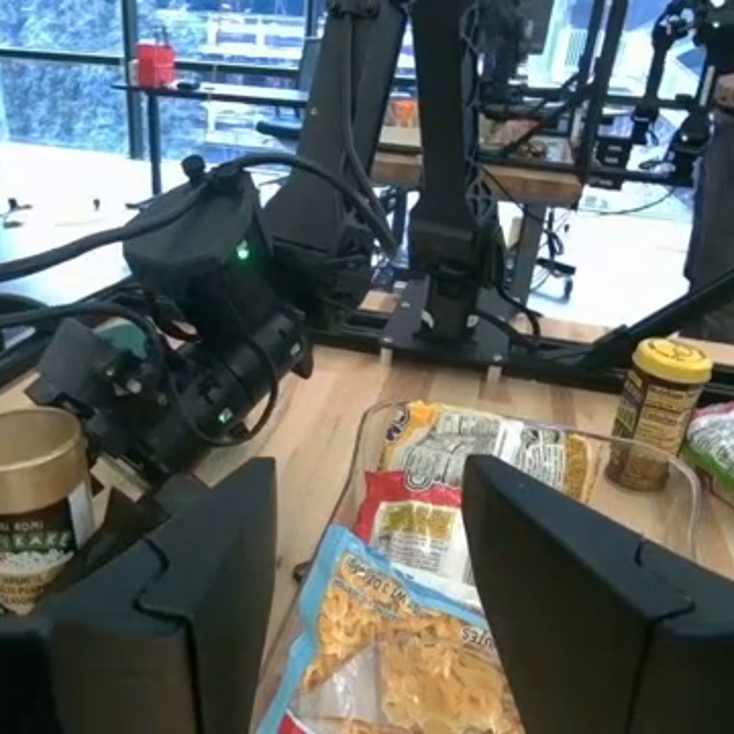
the move, not forward, that aims the claw at the cup at column 5, row 498, in cm? Use signs: + is right and up. [-14.8, -9.4]
what's the side-to-side gap from the fingers to the yellow-lidded jar at column 671, row 370
Measure in cm. Positive means right. 22.9
How far must the jaws travel forward to reach the level of the yellow-lidded jar at column 671, row 370, in cm? 32.9
